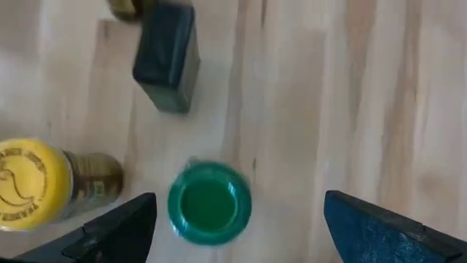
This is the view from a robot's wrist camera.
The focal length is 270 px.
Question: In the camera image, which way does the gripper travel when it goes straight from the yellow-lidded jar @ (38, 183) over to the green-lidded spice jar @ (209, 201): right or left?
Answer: right

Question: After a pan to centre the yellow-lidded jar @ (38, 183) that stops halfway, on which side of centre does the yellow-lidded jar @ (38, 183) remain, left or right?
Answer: left

